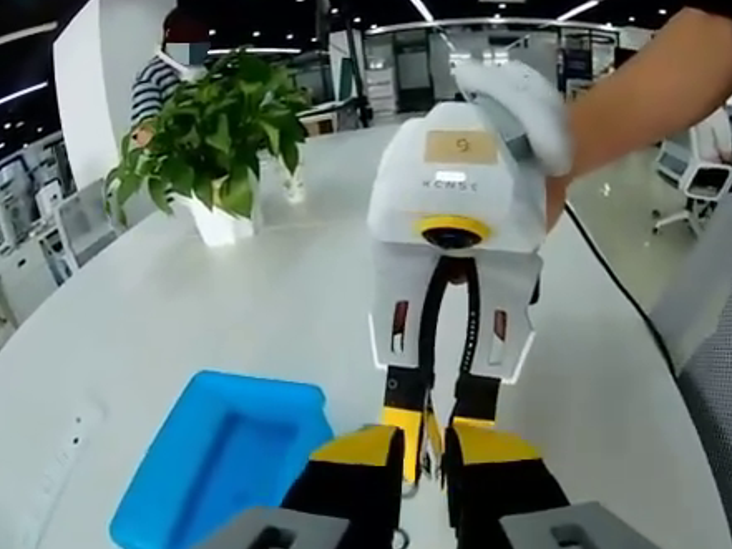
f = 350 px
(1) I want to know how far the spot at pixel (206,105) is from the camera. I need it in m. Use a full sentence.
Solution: The spot at pixel (206,105) lies at roughly 0.49 m from the camera.
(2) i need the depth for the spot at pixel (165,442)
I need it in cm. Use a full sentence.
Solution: The z-distance from the camera to the spot at pixel (165,442) is 21 cm.
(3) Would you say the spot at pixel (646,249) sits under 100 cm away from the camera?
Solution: No
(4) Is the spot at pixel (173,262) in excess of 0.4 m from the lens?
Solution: Yes
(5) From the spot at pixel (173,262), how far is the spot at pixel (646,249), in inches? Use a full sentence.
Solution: The distance separating the spot at pixel (173,262) and the spot at pixel (646,249) is roughly 90 in.
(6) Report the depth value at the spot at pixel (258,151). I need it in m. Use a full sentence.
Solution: Measured from the camera, the spot at pixel (258,151) is 0.55 m away.
